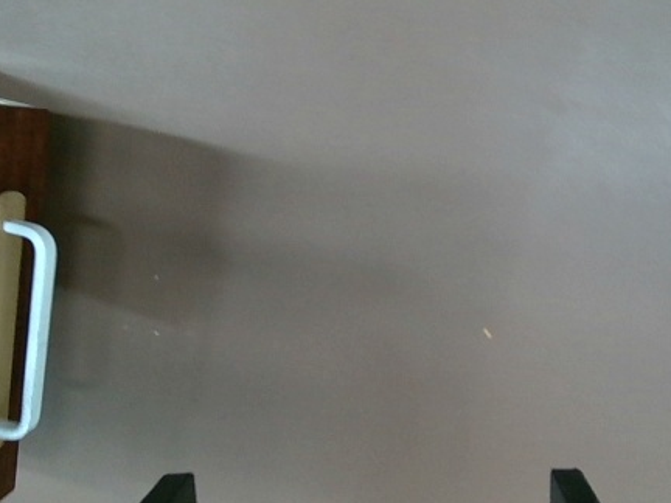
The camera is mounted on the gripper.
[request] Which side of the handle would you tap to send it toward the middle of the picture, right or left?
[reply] Left
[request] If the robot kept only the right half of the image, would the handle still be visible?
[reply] No
